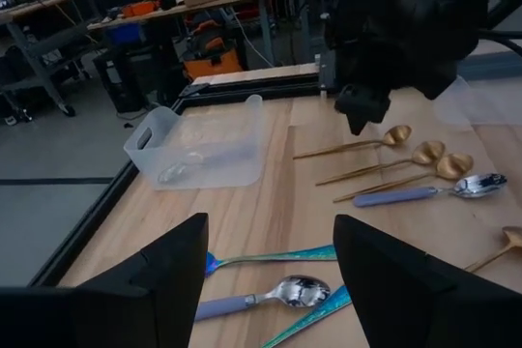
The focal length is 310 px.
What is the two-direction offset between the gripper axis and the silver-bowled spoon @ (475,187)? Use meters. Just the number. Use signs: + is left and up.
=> [-0.248, -0.076]
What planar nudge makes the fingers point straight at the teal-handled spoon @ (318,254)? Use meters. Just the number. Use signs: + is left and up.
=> [-0.065, -0.139]
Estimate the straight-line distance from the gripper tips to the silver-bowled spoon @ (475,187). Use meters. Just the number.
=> 0.348
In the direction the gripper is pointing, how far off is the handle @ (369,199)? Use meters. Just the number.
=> 0.253
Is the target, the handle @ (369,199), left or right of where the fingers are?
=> right
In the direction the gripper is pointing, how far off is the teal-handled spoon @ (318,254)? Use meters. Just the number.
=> 0.192
